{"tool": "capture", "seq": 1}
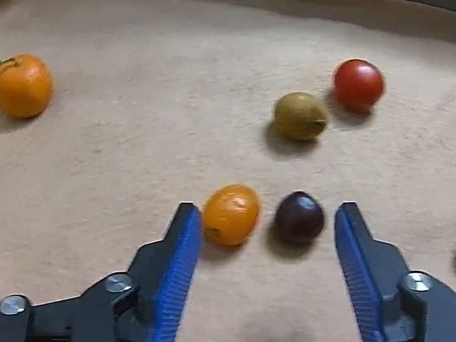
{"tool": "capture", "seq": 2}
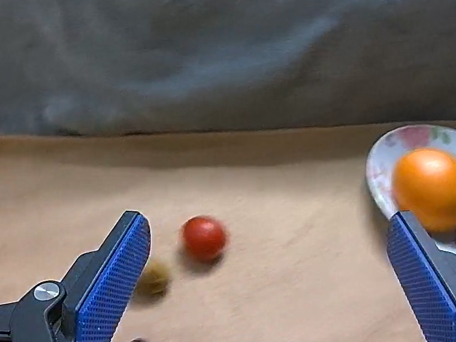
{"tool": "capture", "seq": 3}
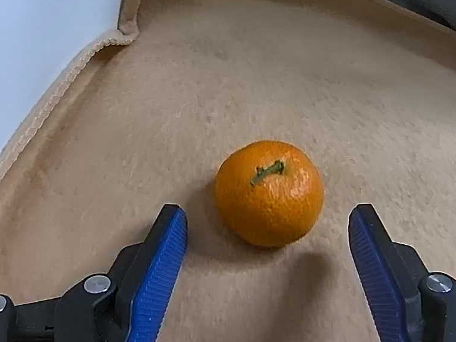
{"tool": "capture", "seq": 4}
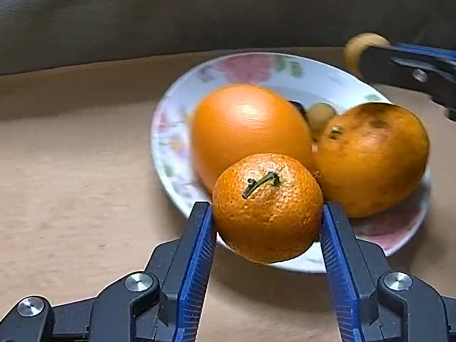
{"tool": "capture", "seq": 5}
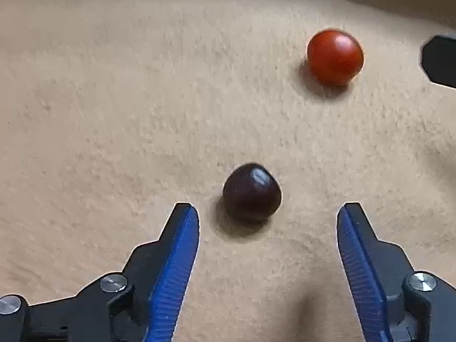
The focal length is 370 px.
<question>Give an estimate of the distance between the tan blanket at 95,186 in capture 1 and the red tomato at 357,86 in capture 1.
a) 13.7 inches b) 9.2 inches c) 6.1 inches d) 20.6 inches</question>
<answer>c</answer>
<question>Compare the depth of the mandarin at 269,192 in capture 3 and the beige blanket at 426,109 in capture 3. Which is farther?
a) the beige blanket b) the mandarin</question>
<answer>a</answer>
